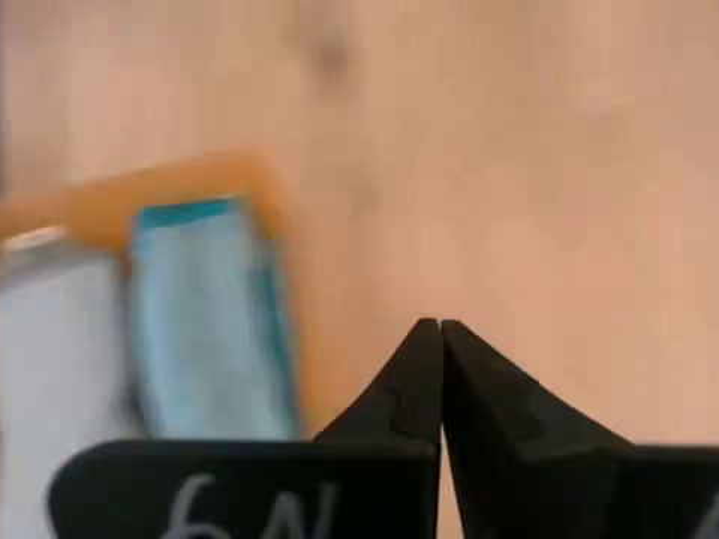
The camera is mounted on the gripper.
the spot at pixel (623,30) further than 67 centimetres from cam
nope
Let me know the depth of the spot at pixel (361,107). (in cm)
29.2 centimetres
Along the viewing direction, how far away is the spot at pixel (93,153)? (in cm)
30.9 centimetres
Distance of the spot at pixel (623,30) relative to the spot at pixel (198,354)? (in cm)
30.2 centimetres
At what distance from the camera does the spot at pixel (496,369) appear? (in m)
0.079 metres
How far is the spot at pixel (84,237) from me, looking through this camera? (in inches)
10.3 inches
